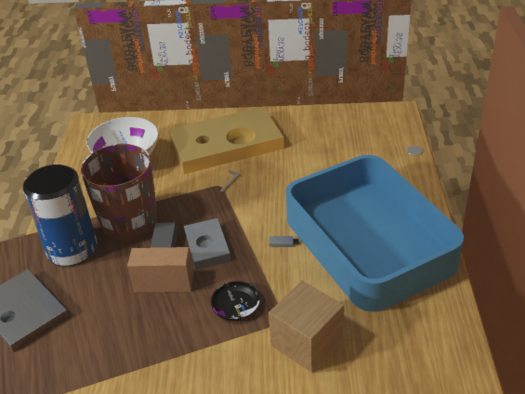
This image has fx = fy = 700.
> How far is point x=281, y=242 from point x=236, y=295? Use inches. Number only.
4.0
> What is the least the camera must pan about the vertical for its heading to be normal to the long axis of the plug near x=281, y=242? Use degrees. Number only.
3
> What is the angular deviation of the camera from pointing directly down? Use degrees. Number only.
49
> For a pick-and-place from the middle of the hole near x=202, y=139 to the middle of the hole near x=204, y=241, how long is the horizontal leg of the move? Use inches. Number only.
8.5
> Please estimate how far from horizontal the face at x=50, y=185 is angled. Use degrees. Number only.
0
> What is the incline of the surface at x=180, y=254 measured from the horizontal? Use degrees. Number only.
0
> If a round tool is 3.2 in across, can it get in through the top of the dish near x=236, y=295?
No.
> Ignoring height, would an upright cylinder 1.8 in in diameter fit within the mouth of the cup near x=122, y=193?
Yes.
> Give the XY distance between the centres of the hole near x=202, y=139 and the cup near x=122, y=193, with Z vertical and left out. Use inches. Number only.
7.2
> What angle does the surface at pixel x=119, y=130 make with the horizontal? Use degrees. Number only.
62
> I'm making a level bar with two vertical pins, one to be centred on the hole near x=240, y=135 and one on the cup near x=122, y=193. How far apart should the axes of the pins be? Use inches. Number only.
8.8
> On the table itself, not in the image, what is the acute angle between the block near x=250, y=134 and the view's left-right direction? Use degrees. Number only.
19
